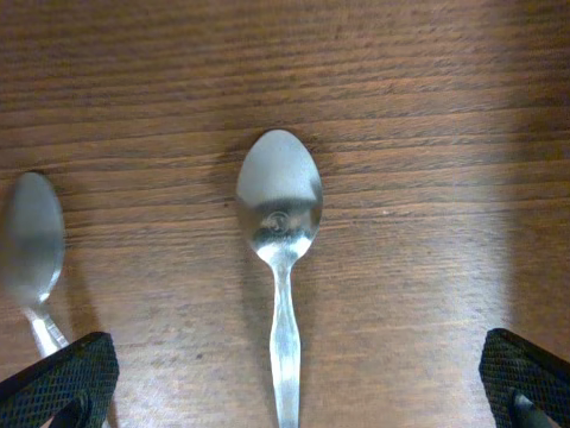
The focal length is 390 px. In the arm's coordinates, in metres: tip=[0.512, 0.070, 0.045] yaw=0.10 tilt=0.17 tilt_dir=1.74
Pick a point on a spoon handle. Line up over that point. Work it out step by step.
Spoon handle: pixel (285, 339)
Where the gripper would land: (300, 269)
Offset right in the image ≈ -0.006 m
Offset up in the image ≈ -0.027 m
Image right, in the arm's axes = (cos(yaw), sin(yaw)) = (cos(0.10), sin(0.10)) = (0.995, 0.100)
Image up, in the arm's axes = (-sin(yaw), cos(yaw)) = (-0.100, 0.995)
Move = offset right * image right + offset up * image up = -0.006 * (0.995, 0.100) + (-0.027) * (-0.100, 0.995) = (-0.003, -0.027) m
Goal = tip + move = (0.512, 0.070) + (-0.003, -0.027) = (0.509, 0.043) m
Distance to move = sqrt((-0.003)^2 + (-0.027)^2) = 0.027 m
Already lined up (within 0.02 m)? 0.027 >= 0.02, so no
